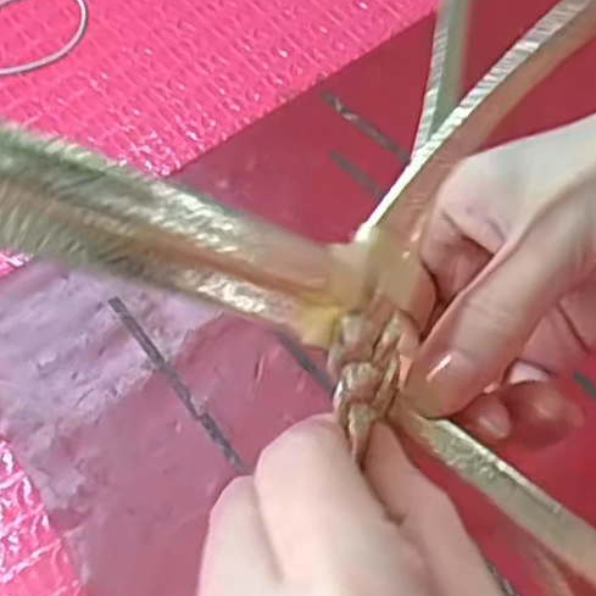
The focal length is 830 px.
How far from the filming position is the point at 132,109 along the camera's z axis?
43.0 cm

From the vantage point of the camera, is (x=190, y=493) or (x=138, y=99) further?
(x=138, y=99)

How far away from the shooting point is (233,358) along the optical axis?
0.333 metres

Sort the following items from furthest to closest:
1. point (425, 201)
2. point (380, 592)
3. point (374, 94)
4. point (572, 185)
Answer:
point (374, 94), point (425, 201), point (572, 185), point (380, 592)

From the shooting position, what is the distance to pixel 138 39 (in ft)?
1.485

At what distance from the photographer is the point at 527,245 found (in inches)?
7.13

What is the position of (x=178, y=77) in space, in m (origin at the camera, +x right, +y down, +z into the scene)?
(-0.062, -0.115, 0.438)

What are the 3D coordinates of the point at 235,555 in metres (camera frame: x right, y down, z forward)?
(-0.010, 0.042, 0.138)

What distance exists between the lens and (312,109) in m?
0.390

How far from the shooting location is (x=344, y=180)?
37.0 cm

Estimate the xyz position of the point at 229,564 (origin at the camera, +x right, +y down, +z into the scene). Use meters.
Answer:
(-0.011, 0.043, 0.137)

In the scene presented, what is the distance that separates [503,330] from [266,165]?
0.216 m

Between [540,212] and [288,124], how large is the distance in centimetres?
22.0

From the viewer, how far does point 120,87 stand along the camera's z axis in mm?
438

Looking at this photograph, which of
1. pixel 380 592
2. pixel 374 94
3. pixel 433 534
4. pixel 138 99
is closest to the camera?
pixel 380 592

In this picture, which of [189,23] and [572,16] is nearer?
[572,16]

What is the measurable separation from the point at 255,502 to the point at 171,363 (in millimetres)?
193

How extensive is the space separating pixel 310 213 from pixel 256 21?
14.4 cm

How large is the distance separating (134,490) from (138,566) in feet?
0.089

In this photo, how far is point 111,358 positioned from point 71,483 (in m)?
0.051

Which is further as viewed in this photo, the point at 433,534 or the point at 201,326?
the point at 201,326

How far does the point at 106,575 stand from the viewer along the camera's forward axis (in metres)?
0.299

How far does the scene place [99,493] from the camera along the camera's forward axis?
31.3cm
